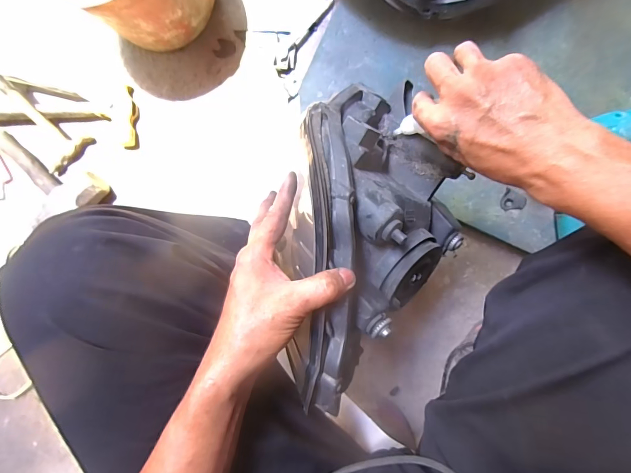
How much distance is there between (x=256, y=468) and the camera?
30.2 centimetres

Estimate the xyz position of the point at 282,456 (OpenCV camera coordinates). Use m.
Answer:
(-0.030, 0.205, 0.324)

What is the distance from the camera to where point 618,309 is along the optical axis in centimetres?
25.2

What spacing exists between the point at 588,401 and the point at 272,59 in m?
0.665

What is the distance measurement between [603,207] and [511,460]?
0.229m

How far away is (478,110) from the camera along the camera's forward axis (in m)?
0.258

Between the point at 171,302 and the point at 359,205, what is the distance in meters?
0.175

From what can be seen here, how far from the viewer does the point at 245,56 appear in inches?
26.14

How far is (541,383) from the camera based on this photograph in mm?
284

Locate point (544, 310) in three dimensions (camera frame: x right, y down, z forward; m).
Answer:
(0.193, 0.062, 0.293)

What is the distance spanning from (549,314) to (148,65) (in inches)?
30.02

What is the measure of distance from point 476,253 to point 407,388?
0.279 m

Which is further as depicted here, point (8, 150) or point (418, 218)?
point (8, 150)

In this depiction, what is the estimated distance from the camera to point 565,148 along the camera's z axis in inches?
9.25

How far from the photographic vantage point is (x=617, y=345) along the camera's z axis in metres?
0.248

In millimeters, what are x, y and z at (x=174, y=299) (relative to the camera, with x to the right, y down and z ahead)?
(-108, 48, 268)

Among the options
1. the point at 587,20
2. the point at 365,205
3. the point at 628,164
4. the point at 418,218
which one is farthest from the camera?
the point at 587,20

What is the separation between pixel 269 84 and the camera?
0.662 metres

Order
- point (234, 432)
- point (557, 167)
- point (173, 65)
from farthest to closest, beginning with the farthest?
point (173, 65)
point (234, 432)
point (557, 167)

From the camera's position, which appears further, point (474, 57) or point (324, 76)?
point (324, 76)

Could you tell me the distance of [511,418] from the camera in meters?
0.303

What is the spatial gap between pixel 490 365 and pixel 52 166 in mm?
841

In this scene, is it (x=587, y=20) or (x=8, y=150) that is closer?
(x=587, y=20)
